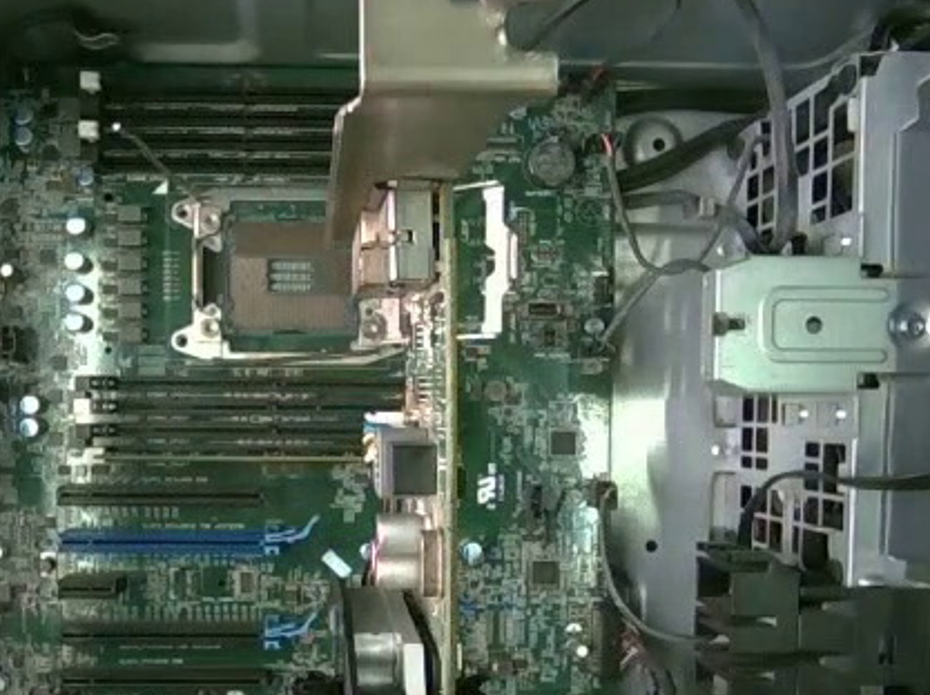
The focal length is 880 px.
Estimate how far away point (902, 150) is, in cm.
31.2
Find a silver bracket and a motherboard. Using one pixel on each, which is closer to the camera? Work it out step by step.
Silver bracket: pixel (797, 324), depth ≈ 31.0 cm
Motherboard: pixel (212, 404), depth ≈ 38.3 cm
Comparison: 31.0 < 38.3
Closer: silver bracket
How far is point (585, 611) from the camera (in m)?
0.393
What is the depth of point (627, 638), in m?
0.390
